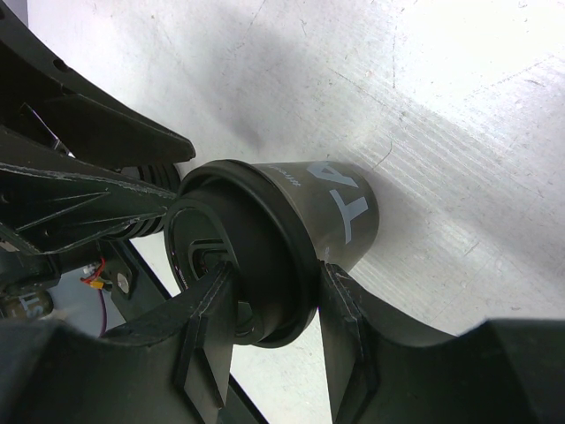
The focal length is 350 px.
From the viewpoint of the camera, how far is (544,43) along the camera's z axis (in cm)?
14.4

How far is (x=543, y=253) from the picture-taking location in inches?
6.44

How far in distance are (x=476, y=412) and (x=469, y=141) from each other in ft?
0.534

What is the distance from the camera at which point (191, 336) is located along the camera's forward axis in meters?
0.073

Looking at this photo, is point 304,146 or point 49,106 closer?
point 49,106

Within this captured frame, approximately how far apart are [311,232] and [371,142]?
0.088 meters

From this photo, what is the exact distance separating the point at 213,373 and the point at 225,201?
0.208 feet

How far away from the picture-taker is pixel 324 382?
0.926 ft

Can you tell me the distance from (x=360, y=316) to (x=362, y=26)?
16.7cm

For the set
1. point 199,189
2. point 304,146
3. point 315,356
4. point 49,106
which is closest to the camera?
point 199,189

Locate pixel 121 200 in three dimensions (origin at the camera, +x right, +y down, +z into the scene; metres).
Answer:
(-0.081, -0.006, 0.174)

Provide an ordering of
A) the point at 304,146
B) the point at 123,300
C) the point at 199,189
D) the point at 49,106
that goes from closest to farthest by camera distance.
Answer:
the point at 199,189 < the point at 49,106 < the point at 304,146 < the point at 123,300

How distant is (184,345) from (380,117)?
0.557ft

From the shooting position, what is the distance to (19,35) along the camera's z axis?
0.547ft

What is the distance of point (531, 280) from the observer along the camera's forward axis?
169mm

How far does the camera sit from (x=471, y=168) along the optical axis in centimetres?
17.4

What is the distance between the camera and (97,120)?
19.0 cm

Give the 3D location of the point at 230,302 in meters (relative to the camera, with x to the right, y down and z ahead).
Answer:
(-0.018, 0.031, 0.117)

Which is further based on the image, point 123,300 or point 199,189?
point 123,300

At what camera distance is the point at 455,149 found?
17.6 centimetres

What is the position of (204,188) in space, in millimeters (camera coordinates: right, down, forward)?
(-32, -10, 143)

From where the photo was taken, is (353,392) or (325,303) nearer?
(353,392)

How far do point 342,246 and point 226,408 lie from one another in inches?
12.86
